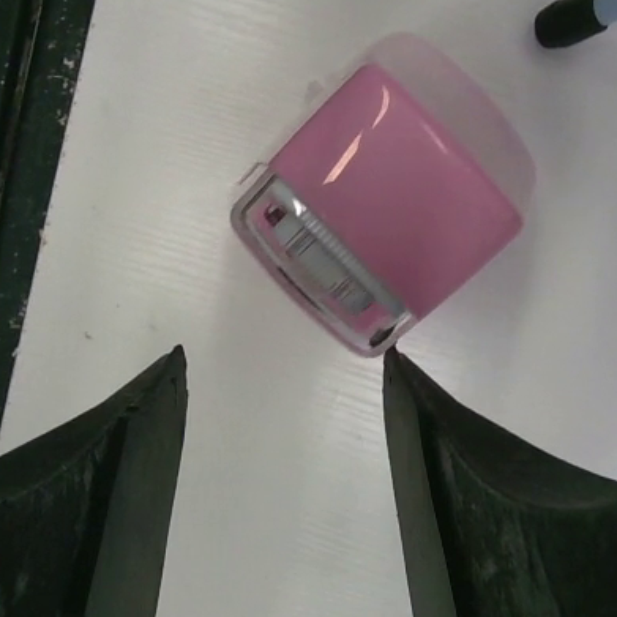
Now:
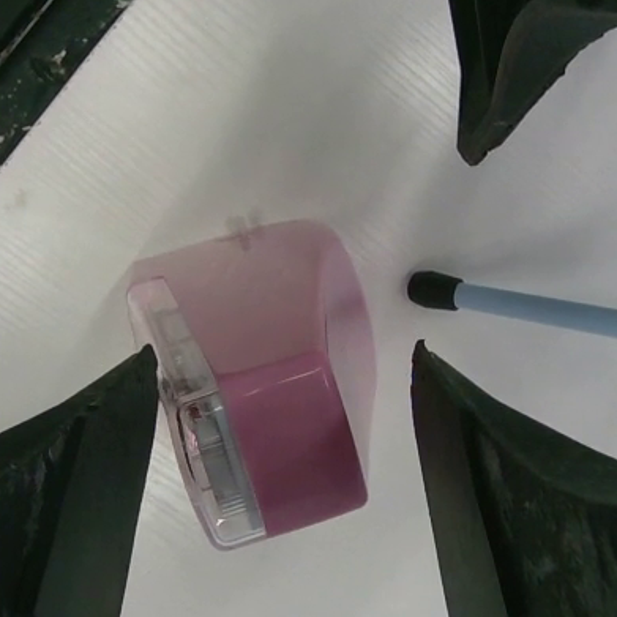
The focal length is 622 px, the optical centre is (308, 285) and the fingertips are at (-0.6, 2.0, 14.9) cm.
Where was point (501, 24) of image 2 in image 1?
out of view
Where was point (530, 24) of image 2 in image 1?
out of view
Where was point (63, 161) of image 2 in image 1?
[127, 57]
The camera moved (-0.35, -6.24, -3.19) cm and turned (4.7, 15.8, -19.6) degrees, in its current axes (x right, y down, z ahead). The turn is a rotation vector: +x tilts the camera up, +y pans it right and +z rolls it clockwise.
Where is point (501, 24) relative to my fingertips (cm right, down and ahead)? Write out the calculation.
Same point in image 1: out of view, so can't triangulate
Estimated depth ~ 17.1 cm
Right of the camera = (x - centre x) * depth / focal length = (501 - 308) * 17.1 / 622 = 5.3 cm
Down from the camera = (y - centre y) * depth / focal length = (24 - 285) * 17.1 / 622 = -7.2 cm
Offset = (right, down, depth) - fingertips = (5.3, -7.2, 17.1) - (-0.6, 2.0, 14.9) = (5.9, -9.2, 2.2) cm
Between the fingers? no
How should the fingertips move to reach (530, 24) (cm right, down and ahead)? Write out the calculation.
Same point in image 1: out of view, so can't triangulate
Estimated depth ~ 14.1 cm
Right of the camera = (x - centre x) * depth / focal length = (530 - 308) * 14.1 / 622 = 5.0 cm
Down from the camera = (y - centre y) * depth / focal length = (24 - 285) * 14.1 / 622 = -5.9 cm
Offset = (right, down, depth) - fingertips = (5.0, -5.9, 14.1) - (-0.6, 2.0, 14.9) = (5.6, -7.9, -0.8) cm
Between the fingers? no
